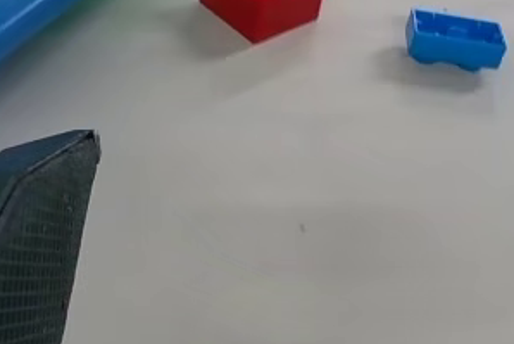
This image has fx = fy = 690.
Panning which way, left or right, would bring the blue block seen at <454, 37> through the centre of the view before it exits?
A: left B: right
B
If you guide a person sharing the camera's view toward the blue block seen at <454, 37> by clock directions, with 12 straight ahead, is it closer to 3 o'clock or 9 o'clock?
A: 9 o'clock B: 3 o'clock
B
